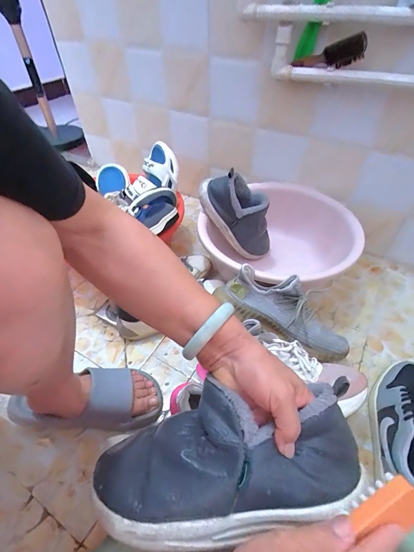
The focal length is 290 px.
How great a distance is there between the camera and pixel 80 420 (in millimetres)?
504

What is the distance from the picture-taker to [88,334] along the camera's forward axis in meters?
0.675

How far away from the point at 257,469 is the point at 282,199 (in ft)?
2.364

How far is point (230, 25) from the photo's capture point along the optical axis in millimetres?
572

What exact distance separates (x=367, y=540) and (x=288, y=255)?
727 millimetres

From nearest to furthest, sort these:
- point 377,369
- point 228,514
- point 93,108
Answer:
1. point 228,514
2. point 377,369
3. point 93,108

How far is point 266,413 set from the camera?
292 mm

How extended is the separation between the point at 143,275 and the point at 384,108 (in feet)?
2.035

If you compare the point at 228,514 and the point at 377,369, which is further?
the point at 377,369

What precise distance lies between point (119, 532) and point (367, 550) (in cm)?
20.3

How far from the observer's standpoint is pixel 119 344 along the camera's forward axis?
65.5 centimetres

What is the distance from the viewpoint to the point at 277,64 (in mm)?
581

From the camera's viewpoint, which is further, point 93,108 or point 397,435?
point 93,108

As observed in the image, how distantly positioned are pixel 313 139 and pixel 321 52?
294 mm

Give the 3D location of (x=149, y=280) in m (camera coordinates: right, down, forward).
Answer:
(-0.059, 0.005, 0.297)

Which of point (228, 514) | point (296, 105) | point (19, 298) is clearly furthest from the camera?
point (296, 105)

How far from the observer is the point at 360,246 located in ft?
2.481

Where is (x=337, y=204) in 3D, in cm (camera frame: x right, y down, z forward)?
(33.5, -18.2, 74.1)

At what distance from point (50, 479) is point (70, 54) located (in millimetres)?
1072

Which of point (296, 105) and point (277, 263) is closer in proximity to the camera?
point (296, 105)

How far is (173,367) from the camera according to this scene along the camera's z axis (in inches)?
24.25

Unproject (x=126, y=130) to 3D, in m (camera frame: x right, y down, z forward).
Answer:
(-0.268, -0.481, 0.955)

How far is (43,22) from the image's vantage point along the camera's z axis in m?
0.828
